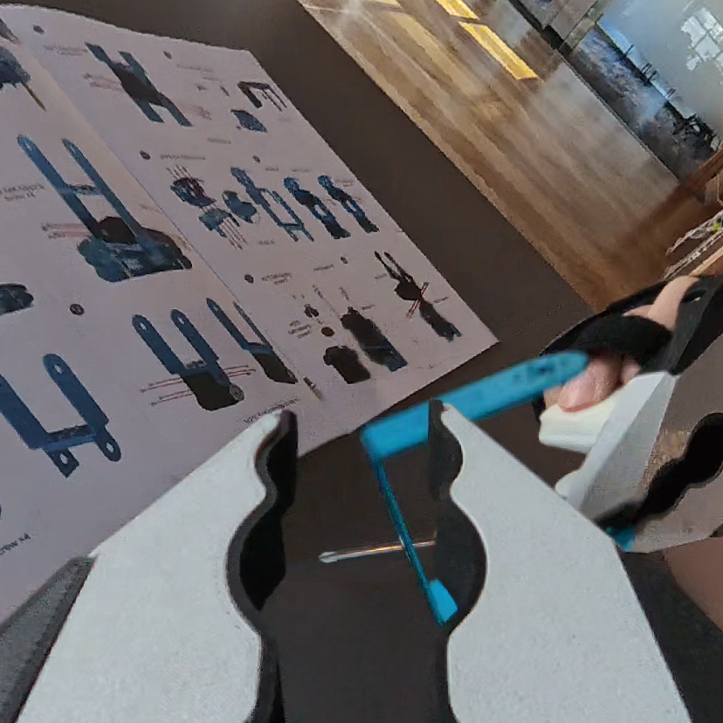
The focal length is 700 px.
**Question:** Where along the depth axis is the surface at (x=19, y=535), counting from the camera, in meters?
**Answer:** about 0.211 m

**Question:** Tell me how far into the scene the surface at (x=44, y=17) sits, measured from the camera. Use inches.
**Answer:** about 16.4 in

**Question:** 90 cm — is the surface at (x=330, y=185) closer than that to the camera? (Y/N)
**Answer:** Y

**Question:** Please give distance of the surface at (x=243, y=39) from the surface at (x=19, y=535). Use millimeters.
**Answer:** about 473 mm

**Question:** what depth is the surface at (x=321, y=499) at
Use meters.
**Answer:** about 0.302 m

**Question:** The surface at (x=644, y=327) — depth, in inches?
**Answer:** about 9.9 in

